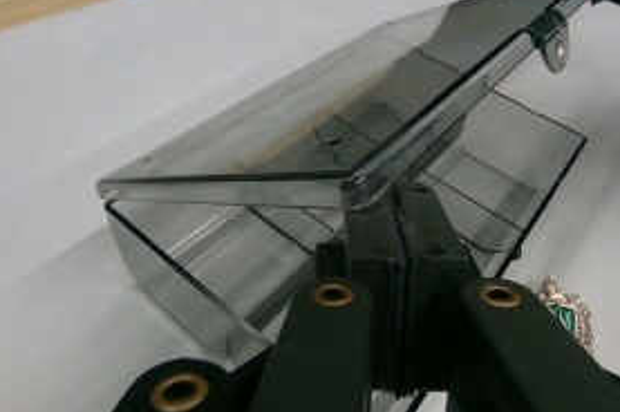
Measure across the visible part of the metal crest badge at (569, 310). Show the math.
Real size ≈ 2.8 cm
Edges: (544, 281), (591, 334)
Size in pixels = √((591 − 544)² + (334 − 281)²) = 71 px
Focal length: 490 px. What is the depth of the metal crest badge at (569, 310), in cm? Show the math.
Distance from the camera = focal length × real size / size in pixels = 490 × 2.8 / 71 = 19.3 cm
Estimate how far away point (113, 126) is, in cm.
26.3
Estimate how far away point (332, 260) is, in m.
0.084
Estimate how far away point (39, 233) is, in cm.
21.0
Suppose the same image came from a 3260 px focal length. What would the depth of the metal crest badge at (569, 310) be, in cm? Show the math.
Distance from the camera = focal length × real size / size in pixels = 3260 × 2.8 / 71 = 128.6 cm
